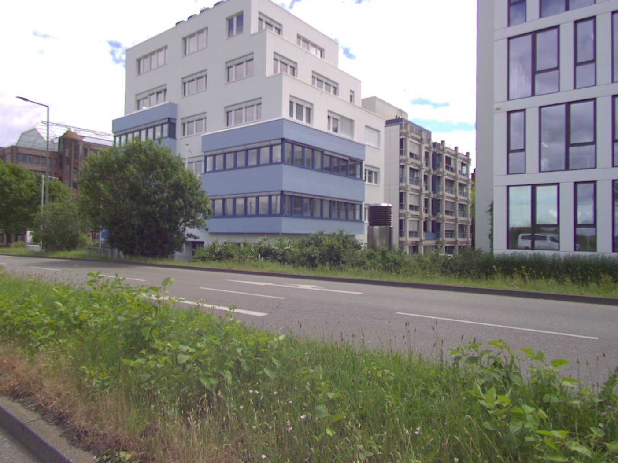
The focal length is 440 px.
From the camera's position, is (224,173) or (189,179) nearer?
(189,179)

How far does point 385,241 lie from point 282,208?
31.3 ft

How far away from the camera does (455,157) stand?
2938 inches

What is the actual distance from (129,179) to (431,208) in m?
55.7

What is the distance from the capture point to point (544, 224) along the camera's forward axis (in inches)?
819

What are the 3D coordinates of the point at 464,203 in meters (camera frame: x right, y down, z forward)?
(27.50, -4.83, 79.68)

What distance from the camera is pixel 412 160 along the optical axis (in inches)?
2394

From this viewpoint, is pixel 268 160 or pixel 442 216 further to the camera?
pixel 442 216

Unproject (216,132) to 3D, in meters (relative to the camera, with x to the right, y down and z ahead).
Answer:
(-7.85, -8.13, 36.50)

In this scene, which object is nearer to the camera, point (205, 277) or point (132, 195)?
point (205, 277)

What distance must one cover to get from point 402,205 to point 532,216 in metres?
37.6

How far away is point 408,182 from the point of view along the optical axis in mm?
59488

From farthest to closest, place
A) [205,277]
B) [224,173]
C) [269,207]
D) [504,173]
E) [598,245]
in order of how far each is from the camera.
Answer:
[224,173]
[269,207]
[504,173]
[598,245]
[205,277]

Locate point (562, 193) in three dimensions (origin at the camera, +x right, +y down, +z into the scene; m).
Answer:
(11.21, -1.65, 20.24)

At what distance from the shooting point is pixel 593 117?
1956 cm

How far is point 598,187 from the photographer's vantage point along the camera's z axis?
63.7 feet

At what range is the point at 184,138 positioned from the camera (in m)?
39.3

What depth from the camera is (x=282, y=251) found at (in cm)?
2387

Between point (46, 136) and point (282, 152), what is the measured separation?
15.9 m

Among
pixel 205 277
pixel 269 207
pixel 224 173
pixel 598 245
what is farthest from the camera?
pixel 224 173

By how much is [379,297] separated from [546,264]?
1284 centimetres

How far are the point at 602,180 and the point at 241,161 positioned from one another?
2794 cm

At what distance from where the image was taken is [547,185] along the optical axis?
68.3 ft
